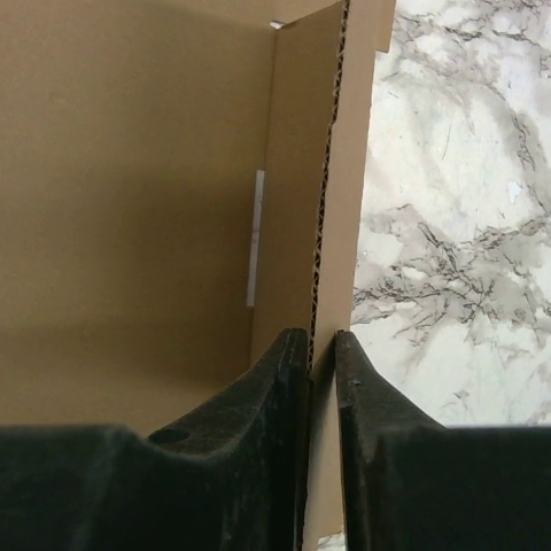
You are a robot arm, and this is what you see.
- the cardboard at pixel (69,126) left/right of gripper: left
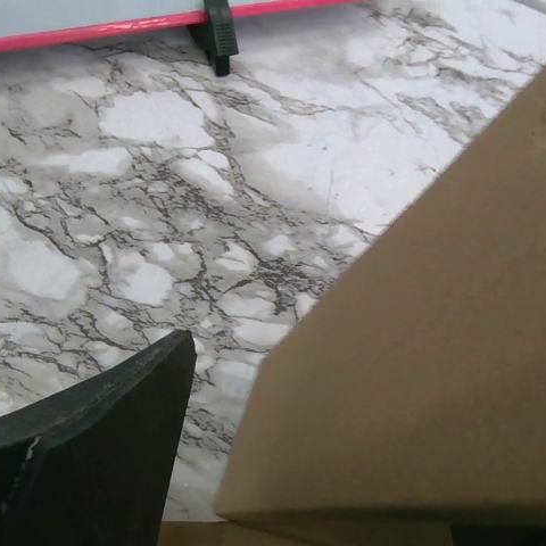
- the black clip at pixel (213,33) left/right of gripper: left
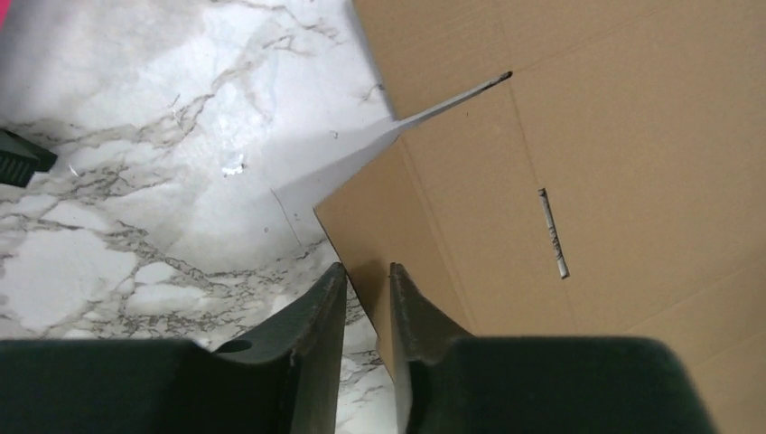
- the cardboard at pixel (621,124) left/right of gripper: right
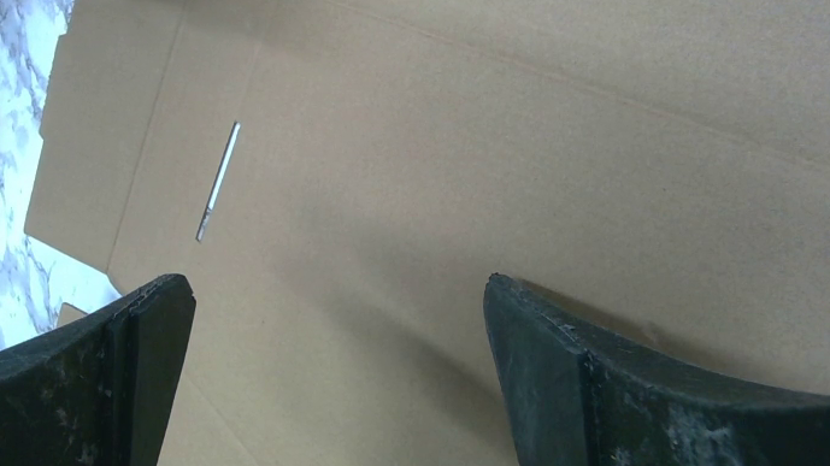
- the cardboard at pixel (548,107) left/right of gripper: right
